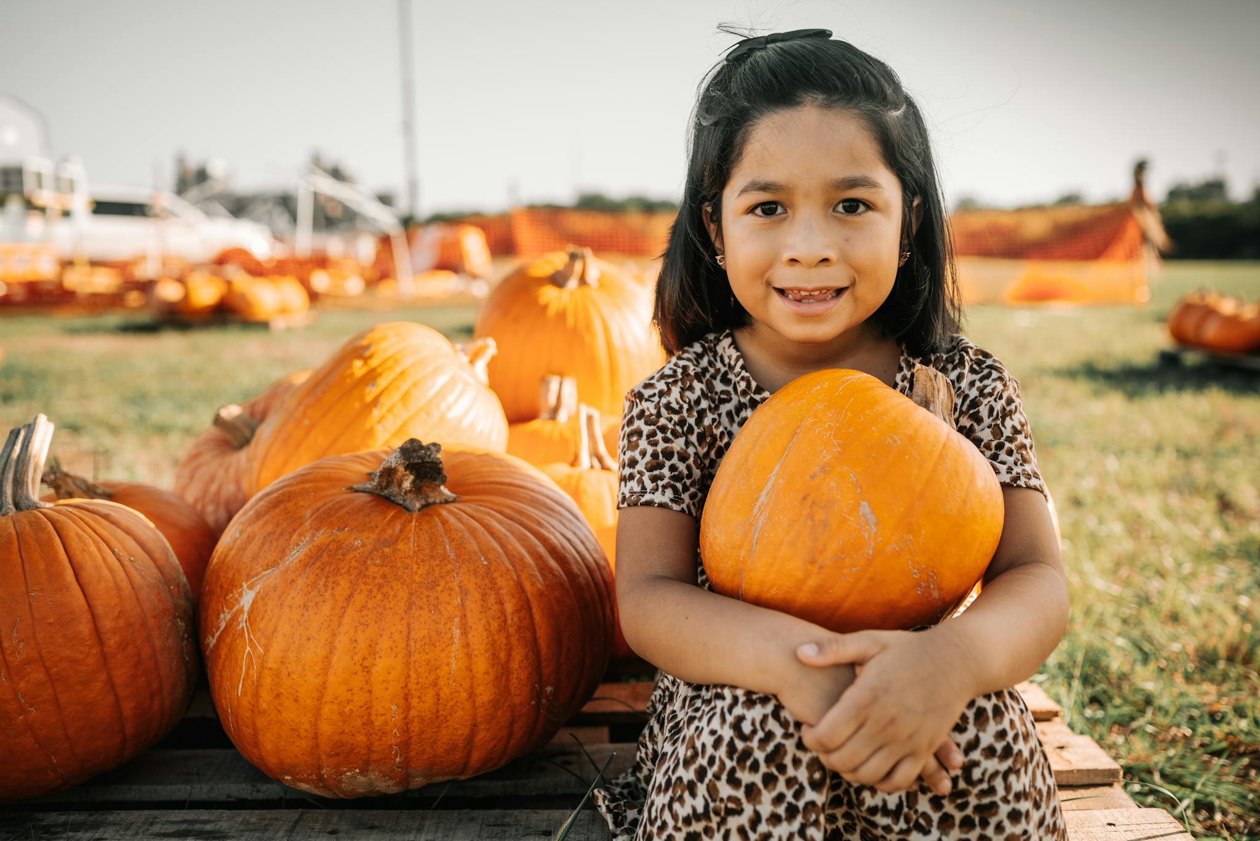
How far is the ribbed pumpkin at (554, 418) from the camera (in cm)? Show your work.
Endpoints: (545, 376), (544, 465)
True size: about 27.8 cm
Size in the image = sqrt((545 - 544)^2 + (465 - 376)^2) = 89 px
Focal length: about 890 px
Distance = focal length * true size / size in the image = 890 * 27.8 / 89 = 278.0 cm
